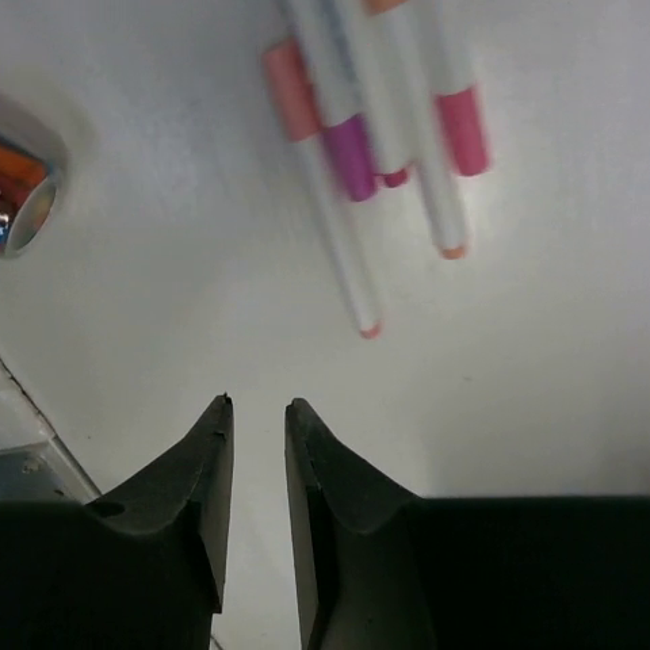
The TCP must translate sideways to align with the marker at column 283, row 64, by 0.009 m right.
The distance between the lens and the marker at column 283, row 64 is 0.181 m.
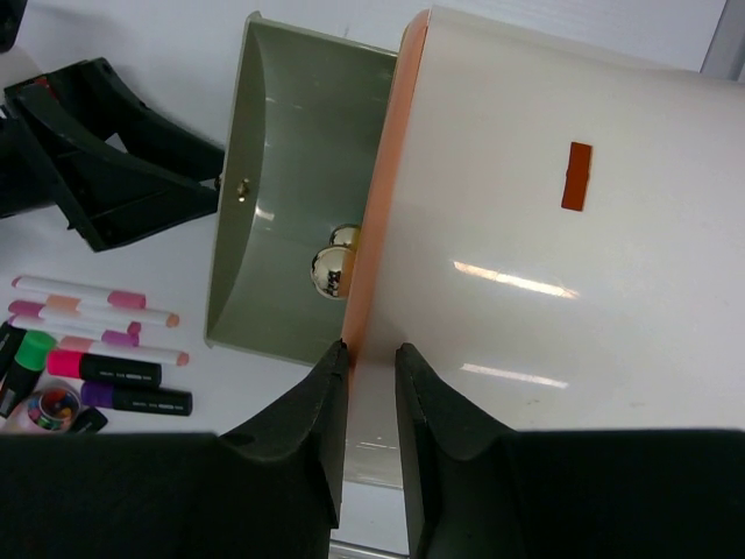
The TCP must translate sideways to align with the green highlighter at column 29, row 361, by 0.330 m left.
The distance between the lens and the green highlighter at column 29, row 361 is 0.431 m.
